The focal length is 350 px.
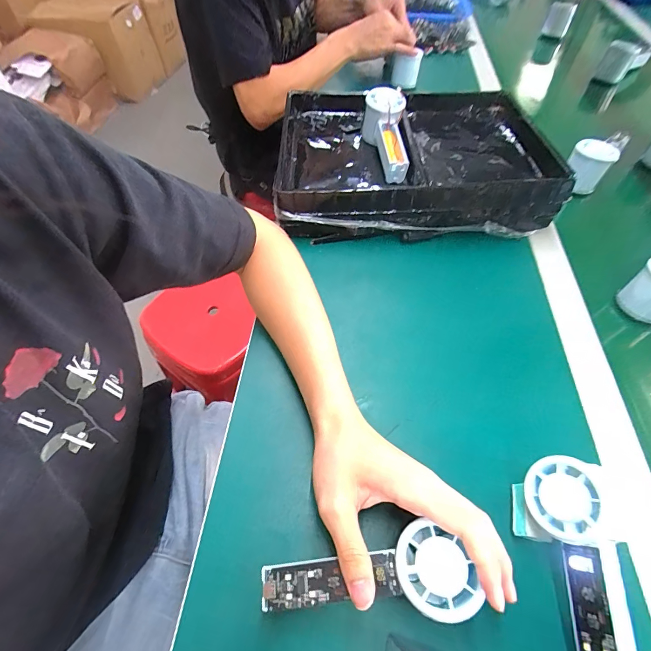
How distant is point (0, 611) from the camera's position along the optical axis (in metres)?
0.224

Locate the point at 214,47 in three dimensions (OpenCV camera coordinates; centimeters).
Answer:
(-21.1, -53.0, 67.2)

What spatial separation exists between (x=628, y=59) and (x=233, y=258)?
967 mm

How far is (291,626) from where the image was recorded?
26.1 cm

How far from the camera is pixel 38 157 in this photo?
0.203 meters

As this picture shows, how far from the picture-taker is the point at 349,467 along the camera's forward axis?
257 millimetres

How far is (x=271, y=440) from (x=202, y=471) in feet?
0.662

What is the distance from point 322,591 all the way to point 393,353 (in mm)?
228

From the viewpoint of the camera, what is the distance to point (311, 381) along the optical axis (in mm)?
312

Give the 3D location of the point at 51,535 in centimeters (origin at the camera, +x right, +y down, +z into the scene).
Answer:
(-19.6, 15.0, 25.2)

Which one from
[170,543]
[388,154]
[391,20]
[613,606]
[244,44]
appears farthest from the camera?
[391,20]

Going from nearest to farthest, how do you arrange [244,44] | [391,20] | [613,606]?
[613,606] → [244,44] → [391,20]

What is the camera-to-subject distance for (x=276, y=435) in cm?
33.7

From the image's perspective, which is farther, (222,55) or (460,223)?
(222,55)

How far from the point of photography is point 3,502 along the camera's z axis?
0.690 feet

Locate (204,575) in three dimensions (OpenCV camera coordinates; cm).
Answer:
(-9.6, 19.7, 27.8)

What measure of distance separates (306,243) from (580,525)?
395 millimetres

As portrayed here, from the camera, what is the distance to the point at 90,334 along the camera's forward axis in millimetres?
272

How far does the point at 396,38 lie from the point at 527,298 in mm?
604

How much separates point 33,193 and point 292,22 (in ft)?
2.613

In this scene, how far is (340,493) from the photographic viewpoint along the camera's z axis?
0.247 m

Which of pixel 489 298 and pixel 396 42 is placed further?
pixel 396 42

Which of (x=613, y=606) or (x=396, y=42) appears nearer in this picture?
(x=613, y=606)
